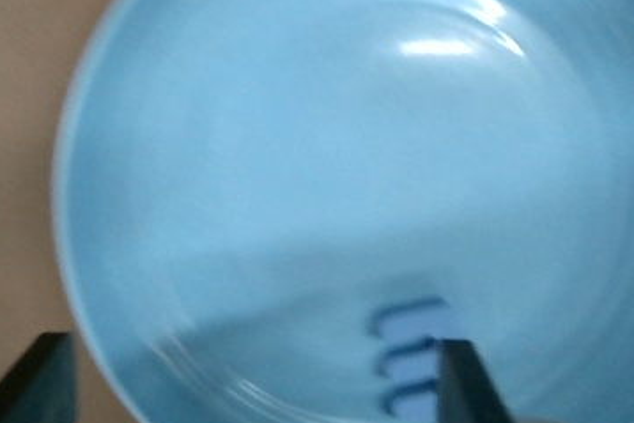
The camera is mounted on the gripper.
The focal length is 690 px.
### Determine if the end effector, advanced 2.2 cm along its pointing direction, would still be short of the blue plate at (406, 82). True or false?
true

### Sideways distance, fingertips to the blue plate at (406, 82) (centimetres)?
4.3 cm to the right

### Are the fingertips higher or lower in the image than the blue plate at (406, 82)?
lower

